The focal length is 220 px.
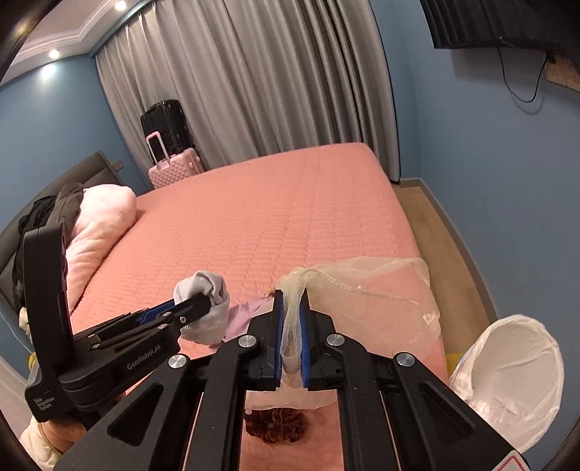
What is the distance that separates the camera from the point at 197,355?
14.03 inches

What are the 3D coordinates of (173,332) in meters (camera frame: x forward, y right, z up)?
(0.115, -0.070, -0.053)

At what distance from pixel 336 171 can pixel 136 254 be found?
858mm

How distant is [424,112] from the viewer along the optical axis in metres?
1.077

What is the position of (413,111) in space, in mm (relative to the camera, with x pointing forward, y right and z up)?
(1208, 856, 922)

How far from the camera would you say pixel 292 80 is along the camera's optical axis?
1.262 meters

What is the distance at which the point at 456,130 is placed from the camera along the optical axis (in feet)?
2.548

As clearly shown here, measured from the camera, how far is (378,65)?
3.525 ft

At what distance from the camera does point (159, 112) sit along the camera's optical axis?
1.378 metres

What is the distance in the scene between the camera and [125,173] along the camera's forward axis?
6.128 feet

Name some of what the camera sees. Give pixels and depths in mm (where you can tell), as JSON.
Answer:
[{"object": "pink pillow", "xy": [105, 217], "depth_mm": 878}, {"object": "white-lined bin", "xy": [508, 366]}]

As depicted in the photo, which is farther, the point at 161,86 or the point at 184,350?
the point at 161,86

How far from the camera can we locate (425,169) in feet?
4.399

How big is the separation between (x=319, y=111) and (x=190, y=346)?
1.514 metres

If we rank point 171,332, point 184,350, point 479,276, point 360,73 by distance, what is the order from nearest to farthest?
point 171,332 → point 184,350 → point 479,276 → point 360,73

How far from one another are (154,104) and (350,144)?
5.416 feet

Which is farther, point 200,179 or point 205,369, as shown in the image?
point 200,179

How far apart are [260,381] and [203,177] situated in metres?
1.402
